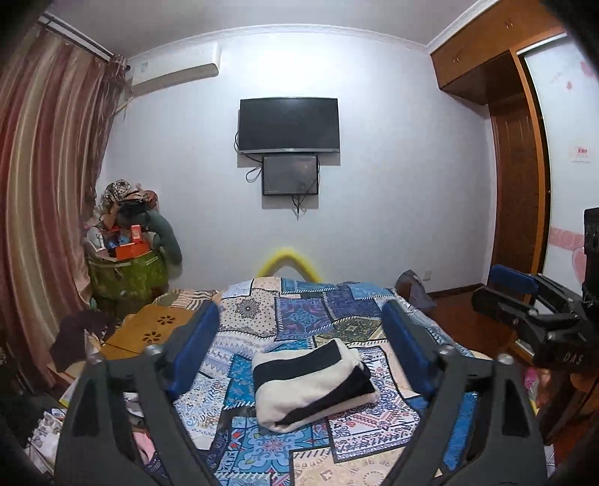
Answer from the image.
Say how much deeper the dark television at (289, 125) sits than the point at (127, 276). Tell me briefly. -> Around 0.29m deeper.
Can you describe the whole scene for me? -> A bed with a blue and cream patterned cover sits in a white-walled room, with a folded black and white striped cloth on top of it. Two dark screens hang on the far wall, with an air conditioner up to their left and striped curtains along the left side. Black robot arms or grippers reach in from the bottom and right, and assorted belongings are piled on the left.
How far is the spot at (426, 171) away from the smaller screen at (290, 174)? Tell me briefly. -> About 1.19m, straight-line.
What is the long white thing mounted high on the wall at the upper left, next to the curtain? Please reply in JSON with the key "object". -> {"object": "air conditioner"}
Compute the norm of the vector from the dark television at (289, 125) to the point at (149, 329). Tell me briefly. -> Somewhere around 1.52m.
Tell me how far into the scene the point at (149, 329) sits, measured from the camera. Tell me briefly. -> Maybe 0.70m.
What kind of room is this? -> It looks like a bedroom, with a bed filling the middle of the view.
